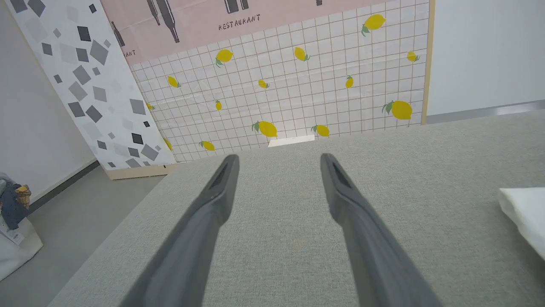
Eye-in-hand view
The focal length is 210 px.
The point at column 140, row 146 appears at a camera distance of 47.6 inches.
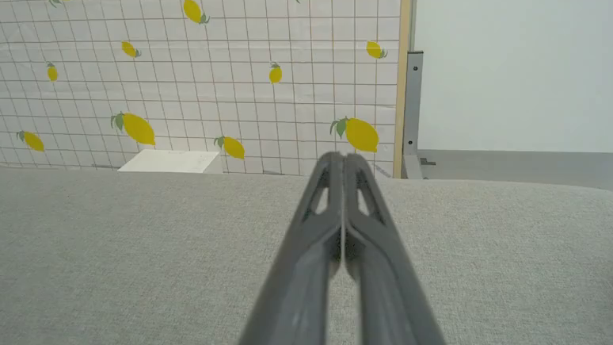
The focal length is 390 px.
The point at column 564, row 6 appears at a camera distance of 34.7 inches.
